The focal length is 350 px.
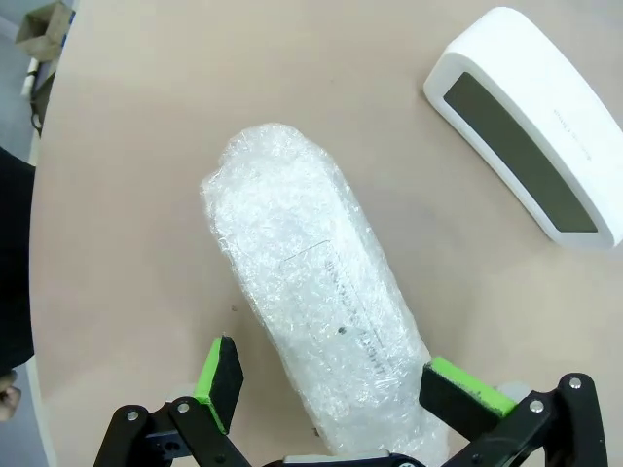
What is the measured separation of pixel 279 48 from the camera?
0.665 feet

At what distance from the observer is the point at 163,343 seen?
0.690 feet

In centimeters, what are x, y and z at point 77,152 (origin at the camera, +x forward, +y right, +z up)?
(21.2, -17.0, 6.2)

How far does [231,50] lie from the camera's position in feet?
0.67

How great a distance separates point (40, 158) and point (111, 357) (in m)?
0.16

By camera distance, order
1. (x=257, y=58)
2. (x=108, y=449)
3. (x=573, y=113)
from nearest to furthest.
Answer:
(x=108, y=449) < (x=573, y=113) < (x=257, y=58)

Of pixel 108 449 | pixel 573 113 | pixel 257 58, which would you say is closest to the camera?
pixel 108 449

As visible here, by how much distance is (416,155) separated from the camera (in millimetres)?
200

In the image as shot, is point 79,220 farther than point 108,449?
Yes

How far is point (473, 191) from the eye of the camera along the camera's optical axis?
19.8 centimetres

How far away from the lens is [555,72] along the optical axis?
125mm

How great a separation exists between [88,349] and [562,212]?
321 mm

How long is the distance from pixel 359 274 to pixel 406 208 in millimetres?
78

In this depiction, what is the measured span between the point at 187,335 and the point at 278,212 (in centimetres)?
11.9

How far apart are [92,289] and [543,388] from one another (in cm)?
32.9

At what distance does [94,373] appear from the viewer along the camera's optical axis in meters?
0.21

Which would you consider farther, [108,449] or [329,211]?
[329,211]

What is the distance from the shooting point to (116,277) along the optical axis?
0.21 m

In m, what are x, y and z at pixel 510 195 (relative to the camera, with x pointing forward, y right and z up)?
(0.197, 0.126, 0.027)

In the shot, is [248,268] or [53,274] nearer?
[248,268]

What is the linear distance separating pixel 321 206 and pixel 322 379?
7.3cm

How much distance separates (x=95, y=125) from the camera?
0.21 meters

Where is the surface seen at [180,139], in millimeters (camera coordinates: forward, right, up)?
(207, -82, 62)
